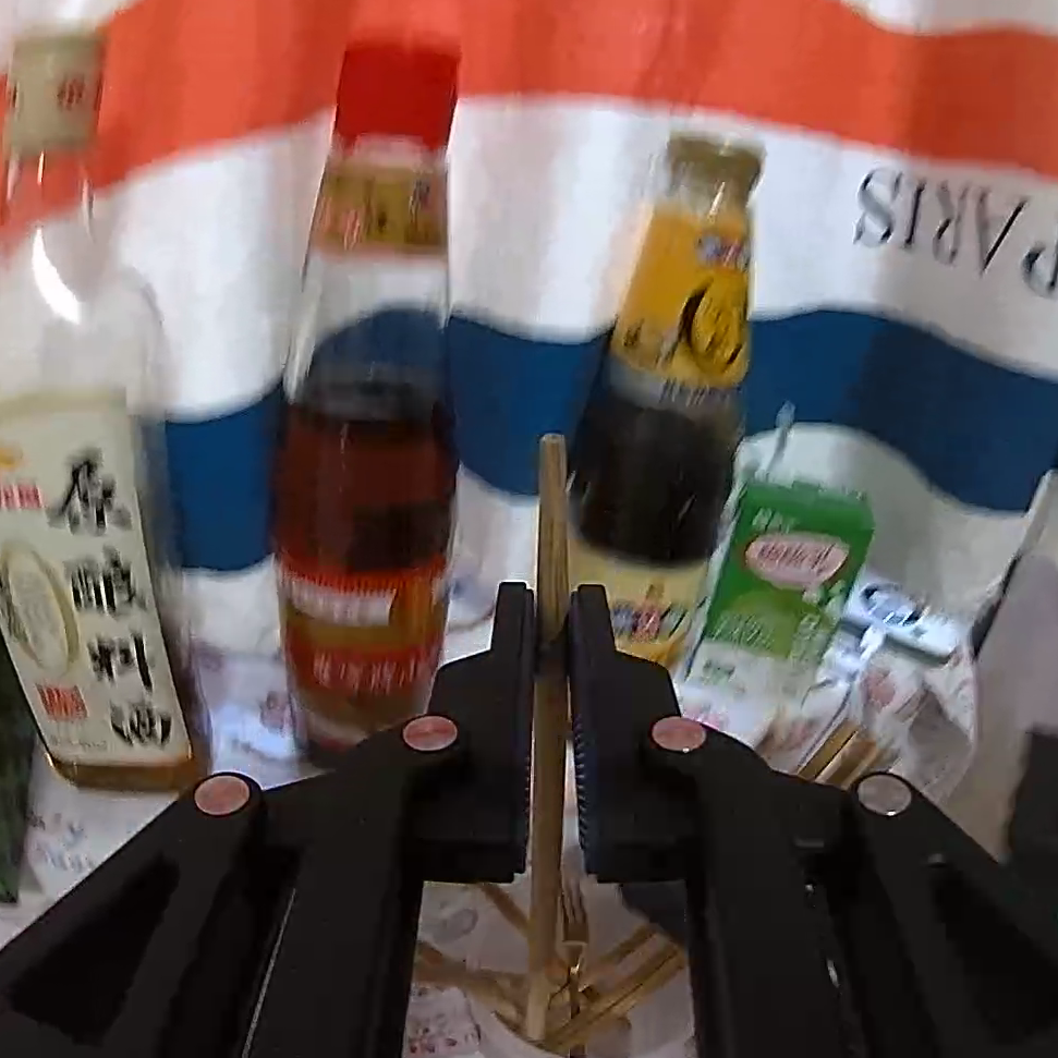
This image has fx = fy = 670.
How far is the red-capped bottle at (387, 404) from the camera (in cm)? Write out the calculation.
Actual span ≈ 5.0 cm
Opposite edges: (285, 396), (448, 409)
Apparent span = √((448 − 285)² + (409 − 396)²) = 164 px
Depth = focal length × actual span ÷ apparent span = 670 × 5.0 ÷ 164 = 20.4 cm
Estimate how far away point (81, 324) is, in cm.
14.1
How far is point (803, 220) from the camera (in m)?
0.263
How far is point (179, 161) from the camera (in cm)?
15.8
